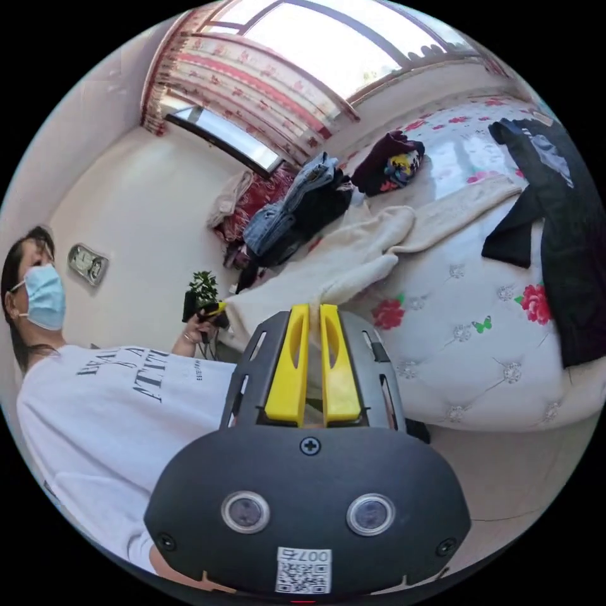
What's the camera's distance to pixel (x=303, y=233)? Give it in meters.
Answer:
0.912 meters.
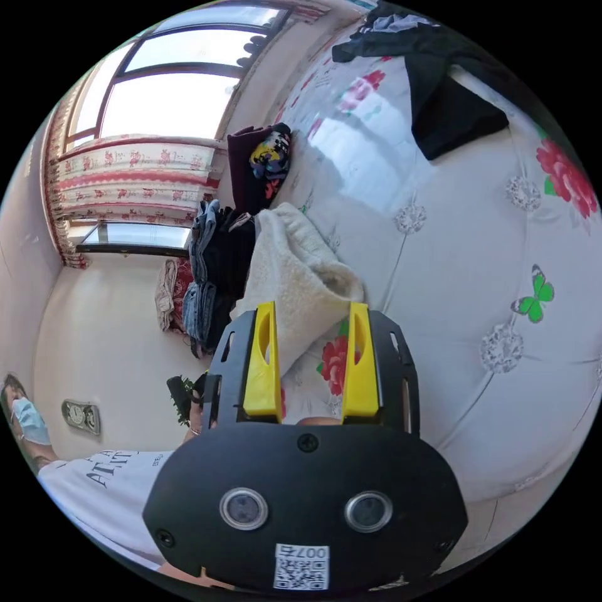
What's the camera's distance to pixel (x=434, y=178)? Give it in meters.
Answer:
0.107 meters.
